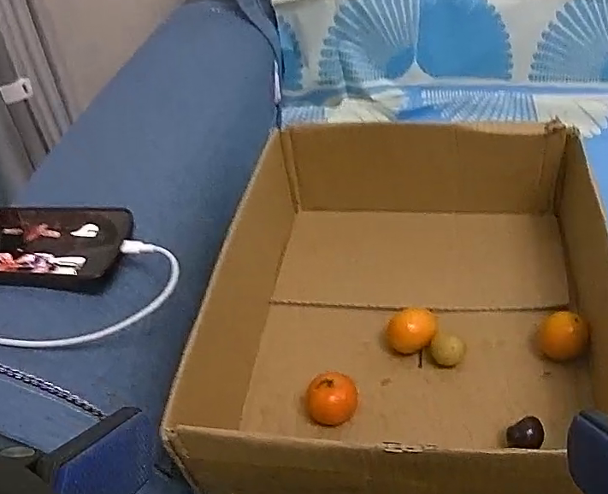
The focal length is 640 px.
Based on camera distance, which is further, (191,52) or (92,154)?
(191,52)

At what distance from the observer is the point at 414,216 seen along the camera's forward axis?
635 millimetres

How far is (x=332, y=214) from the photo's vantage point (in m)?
0.655

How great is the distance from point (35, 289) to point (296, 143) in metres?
0.295

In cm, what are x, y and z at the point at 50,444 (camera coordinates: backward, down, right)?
(-34.8, 11.7, -15.4)

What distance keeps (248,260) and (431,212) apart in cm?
21.2

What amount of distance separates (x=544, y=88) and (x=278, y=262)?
480mm

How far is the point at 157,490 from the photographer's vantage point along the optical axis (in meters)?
0.390

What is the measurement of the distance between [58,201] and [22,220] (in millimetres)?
46

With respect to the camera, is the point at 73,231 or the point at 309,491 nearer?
the point at 309,491

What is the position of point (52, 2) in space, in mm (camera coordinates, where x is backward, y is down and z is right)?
(-1085, -465, -488)

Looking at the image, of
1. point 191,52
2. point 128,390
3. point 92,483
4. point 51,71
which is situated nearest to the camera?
point 92,483

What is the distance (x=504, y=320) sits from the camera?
51.6 cm

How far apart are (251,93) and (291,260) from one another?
0.794ft

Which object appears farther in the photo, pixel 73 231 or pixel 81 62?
pixel 81 62

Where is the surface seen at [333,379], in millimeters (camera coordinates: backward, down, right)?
(-459, 97, 21)

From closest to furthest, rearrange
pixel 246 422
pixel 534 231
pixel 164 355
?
pixel 164 355
pixel 246 422
pixel 534 231

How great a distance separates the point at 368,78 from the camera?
0.860 m

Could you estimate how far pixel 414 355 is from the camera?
508 millimetres

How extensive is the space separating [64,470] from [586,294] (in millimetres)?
459

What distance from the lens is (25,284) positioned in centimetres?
42.7

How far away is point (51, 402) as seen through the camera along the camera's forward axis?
1.200 feet

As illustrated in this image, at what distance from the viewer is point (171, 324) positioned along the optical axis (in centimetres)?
45.0
